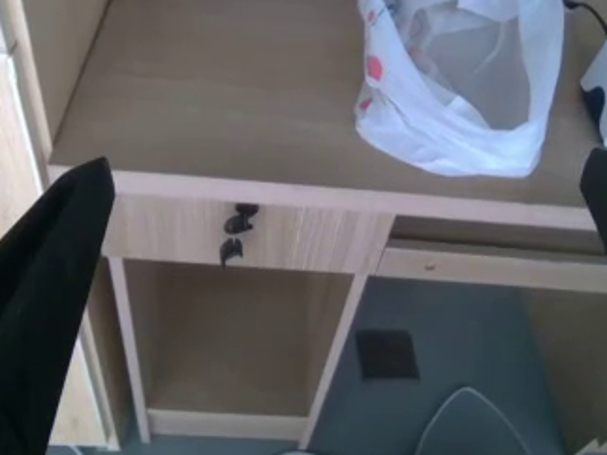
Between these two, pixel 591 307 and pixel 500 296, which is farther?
pixel 500 296

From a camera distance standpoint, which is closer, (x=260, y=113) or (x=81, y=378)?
(x=260, y=113)

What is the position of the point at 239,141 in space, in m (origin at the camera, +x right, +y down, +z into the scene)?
(-0.057, -0.074, 0.538)

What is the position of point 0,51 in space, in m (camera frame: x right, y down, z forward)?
(-0.208, -0.120, 0.411)

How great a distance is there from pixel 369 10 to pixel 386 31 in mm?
39

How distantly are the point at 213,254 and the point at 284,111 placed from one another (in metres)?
0.153

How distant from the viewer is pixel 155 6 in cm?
64.5

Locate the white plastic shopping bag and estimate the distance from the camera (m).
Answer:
(457, 40), 0.646 m

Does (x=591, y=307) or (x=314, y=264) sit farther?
(x=591, y=307)

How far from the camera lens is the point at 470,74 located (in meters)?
0.581

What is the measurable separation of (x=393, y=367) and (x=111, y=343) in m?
0.524

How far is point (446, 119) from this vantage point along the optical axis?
0.509 m

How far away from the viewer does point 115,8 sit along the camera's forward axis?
633mm

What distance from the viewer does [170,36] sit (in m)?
0.617

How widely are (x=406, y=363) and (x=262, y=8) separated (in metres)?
0.694

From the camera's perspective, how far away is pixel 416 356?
3.688 ft

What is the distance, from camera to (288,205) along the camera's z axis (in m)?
0.528

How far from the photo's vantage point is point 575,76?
26.60 inches
